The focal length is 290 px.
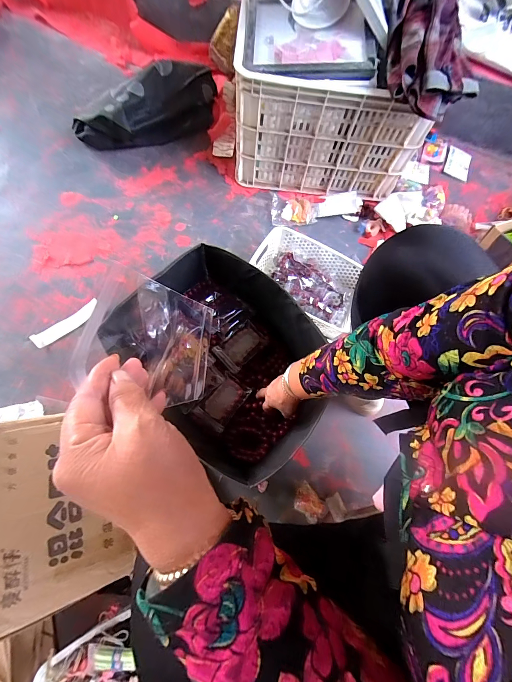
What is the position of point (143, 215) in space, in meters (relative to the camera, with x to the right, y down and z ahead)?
(-0.332, -0.370, 0.866)

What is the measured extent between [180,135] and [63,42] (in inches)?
27.88

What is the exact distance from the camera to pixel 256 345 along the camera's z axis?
27.42 inches

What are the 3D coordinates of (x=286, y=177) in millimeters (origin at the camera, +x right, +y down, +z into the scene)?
(92, -500, 896)

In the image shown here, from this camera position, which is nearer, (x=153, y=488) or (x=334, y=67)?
(x=153, y=488)

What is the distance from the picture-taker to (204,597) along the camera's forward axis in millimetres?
140

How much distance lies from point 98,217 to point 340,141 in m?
0.71

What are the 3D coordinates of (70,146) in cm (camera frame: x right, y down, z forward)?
(-59.3, -62.2, 93.7)

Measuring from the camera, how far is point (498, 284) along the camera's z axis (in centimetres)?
21.0

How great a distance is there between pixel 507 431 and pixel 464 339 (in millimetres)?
77

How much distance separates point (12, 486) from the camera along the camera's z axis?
1.461 feet

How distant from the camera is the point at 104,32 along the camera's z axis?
1158 millimetres

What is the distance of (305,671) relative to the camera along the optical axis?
0.15 m

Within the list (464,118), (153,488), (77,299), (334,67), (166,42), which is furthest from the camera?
(166,42)

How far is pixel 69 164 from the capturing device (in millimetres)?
914

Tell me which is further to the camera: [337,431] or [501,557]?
[337,431]

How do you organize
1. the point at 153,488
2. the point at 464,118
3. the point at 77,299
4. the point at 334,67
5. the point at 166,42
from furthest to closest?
the point at 166,42 → the point at 464,118 → the point at 77,299 → the point at 334,67 → the point at 153,488

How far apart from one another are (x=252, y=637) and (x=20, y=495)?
1.565 feet

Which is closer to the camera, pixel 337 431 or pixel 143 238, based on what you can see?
pixel 337 431

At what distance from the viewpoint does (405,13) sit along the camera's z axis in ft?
2.02

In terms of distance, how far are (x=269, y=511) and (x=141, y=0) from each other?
1.75m

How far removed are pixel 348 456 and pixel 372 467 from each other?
62 mm

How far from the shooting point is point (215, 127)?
967 millimetres
